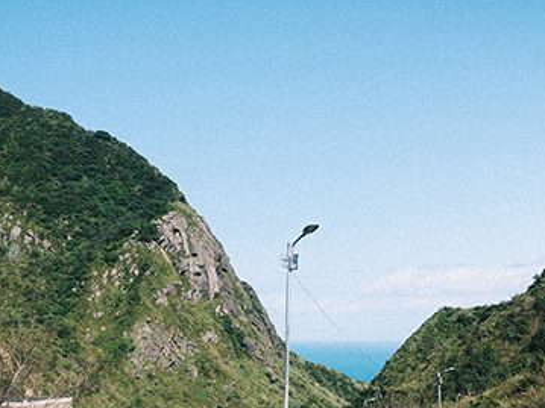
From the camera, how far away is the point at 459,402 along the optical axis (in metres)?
75.6

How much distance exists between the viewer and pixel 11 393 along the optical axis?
1985 centimetres

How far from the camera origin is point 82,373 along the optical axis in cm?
6303

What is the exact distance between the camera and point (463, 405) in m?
70.4

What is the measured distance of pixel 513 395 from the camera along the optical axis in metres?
61.8
